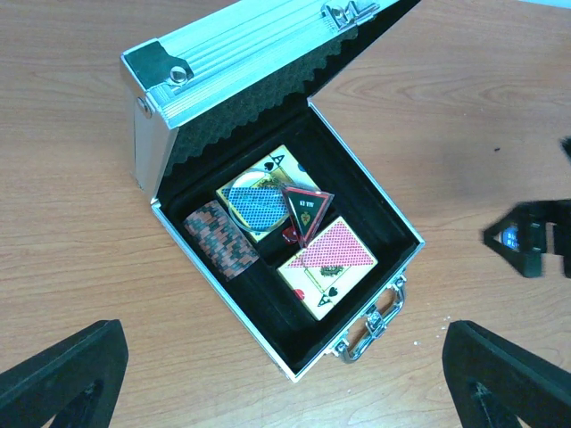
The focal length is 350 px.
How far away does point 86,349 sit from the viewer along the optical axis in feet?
0.25

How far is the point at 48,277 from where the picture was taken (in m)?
0.30

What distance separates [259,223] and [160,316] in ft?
0.41

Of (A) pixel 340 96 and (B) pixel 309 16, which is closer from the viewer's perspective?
(B) pixel 309 16

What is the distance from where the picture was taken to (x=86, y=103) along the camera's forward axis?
0.35m

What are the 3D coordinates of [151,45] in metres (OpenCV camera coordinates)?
(-0.046, -0.060, 0.122)

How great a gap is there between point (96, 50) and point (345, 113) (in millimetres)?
292

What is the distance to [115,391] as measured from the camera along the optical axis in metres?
0.09

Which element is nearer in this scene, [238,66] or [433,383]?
[238,66]

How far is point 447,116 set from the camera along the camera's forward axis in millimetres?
491

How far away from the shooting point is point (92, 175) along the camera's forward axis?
0.34m

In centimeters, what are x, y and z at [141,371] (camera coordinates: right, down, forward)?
(-12.4, 13.8, 30.7)

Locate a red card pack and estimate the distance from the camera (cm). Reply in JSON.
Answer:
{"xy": [327, 260], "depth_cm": 35.4}

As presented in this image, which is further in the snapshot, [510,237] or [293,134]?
[293,134]

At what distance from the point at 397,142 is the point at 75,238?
384 millimetres

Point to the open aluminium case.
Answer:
(147, 160)

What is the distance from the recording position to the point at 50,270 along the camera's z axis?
0.31m

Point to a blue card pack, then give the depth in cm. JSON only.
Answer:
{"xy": [254, 201], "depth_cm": 34.7}

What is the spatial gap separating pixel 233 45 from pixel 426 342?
37.7 cm

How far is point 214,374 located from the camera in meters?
0.32
